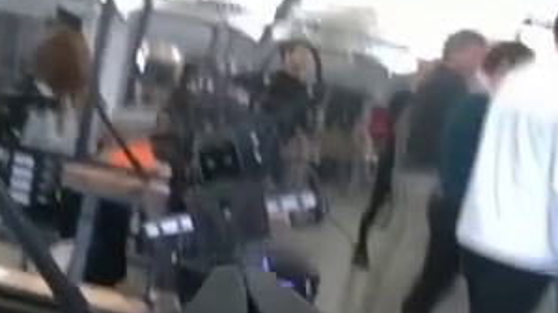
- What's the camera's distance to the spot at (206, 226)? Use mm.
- Roughly 599 mm.
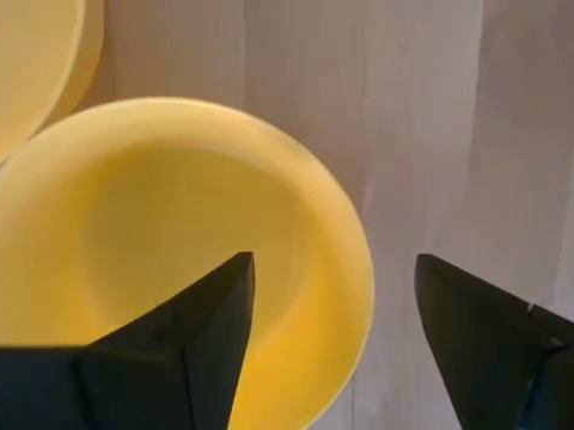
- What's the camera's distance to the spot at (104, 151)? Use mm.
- Roughly 134 mm.
